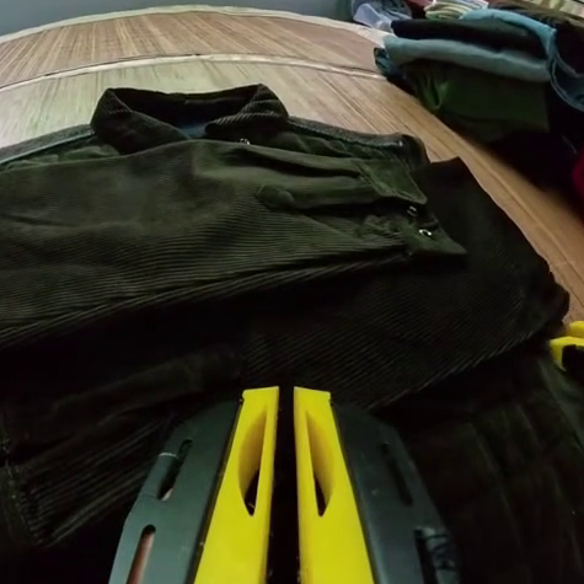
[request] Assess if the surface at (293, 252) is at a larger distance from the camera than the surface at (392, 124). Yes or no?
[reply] No
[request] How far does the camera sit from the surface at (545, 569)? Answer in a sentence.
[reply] The depth of the surface at (545, 569) is 6.8 in.
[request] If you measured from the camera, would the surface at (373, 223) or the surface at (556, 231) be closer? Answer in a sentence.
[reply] Of the two, the surface at (373, 223) and the surface at (556, 231), the one nearest the camera is the surface at (373, 223).
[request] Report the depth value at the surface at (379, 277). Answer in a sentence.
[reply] The estimated depth of the surface at (379, 277) from the camera is 12.7 in.
